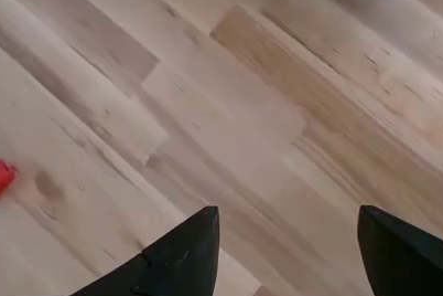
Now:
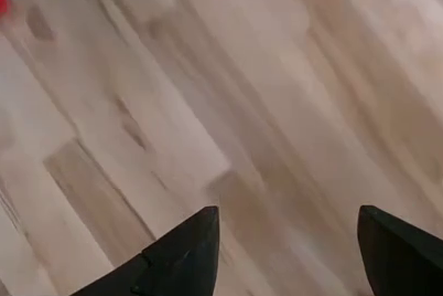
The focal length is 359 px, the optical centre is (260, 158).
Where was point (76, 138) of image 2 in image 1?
hidden
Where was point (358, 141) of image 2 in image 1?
hidden
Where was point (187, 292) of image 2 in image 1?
on the gripper
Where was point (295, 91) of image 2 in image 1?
[308, 193]
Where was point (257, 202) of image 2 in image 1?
out of view
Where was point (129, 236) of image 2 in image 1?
out of view
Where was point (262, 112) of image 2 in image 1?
[280, 221]
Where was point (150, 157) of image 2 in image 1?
hidden
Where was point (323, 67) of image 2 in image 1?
[329, 164]
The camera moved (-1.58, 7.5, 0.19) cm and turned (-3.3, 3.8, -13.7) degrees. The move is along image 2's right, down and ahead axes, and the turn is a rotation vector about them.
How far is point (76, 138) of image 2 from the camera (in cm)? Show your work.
In image 1: hidden, so can't triangulate
Estimated depth ≈ 30.8 cm
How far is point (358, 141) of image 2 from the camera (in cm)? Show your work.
In image 1: hidden, so can't triangulate
Estimated depth ≈ 29.9 cm
